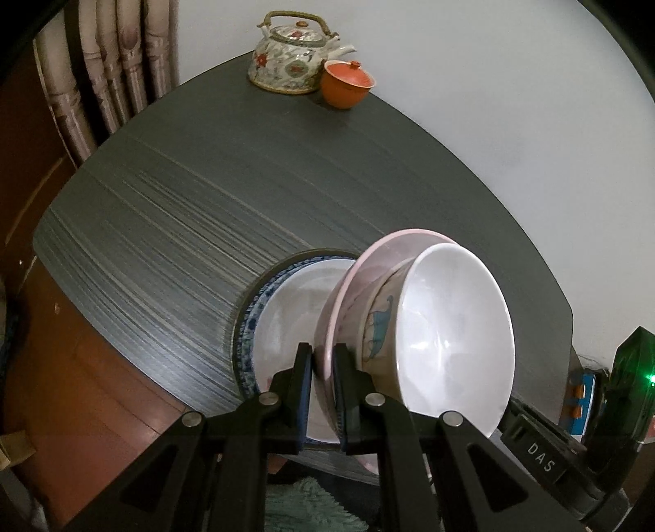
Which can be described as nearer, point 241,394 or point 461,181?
point 241,394

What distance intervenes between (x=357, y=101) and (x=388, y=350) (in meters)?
0.396

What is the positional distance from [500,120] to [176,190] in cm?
52.5

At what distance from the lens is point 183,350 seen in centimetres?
20.2

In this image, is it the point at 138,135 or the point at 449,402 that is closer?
the point at 449,402

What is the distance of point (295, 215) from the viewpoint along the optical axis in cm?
27.2

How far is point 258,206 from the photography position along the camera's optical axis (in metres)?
0.261

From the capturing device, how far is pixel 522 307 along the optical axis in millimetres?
382

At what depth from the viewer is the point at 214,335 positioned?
0.216 metres

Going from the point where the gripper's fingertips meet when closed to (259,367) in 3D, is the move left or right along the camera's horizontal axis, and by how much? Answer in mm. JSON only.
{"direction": "left", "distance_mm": 53}

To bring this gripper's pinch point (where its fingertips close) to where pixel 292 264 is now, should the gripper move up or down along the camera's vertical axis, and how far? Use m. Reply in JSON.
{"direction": "up", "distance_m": 0.050}

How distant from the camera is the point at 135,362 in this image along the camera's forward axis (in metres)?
0.181

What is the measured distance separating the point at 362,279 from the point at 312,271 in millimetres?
108

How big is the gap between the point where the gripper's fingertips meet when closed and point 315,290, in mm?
110

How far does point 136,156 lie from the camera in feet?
0.733

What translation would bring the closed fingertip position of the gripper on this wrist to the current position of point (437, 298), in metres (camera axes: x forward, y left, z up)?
(0.022, -0.075, 0.024)

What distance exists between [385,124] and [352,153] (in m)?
0.125

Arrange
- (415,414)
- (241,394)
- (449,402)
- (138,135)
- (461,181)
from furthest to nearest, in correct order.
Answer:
(461,181) > (138,135) > (241,394) > (449,402) > (415,414)

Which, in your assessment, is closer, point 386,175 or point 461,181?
point 386,175

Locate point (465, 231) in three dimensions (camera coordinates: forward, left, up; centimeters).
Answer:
(36.3, -23.4, 8.3)

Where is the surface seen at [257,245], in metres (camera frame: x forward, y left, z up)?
(0.251, 0.067, 0.037)

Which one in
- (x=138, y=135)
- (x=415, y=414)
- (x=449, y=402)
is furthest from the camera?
(x=138, y=135)

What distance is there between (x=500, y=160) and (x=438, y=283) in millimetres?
431

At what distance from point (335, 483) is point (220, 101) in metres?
0.522

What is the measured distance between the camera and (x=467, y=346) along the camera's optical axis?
0.150 m

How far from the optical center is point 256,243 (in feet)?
0.822

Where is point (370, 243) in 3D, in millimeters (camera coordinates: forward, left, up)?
(294, -56, 46)
